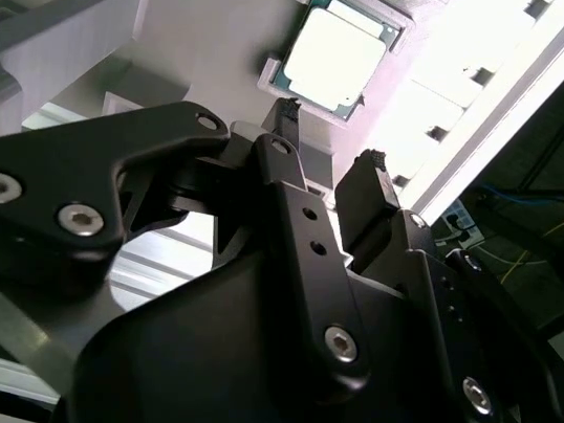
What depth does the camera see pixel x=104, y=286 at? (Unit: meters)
0.075 m
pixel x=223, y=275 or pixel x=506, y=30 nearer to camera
Pixel x=223, y=275
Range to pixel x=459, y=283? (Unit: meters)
0.105 m
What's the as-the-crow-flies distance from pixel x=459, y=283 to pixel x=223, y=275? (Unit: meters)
0.063 m
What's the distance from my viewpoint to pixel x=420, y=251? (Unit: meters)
0.109 m
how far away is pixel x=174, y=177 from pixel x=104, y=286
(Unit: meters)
0.039 m
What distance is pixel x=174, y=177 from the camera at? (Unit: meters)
0.107 m
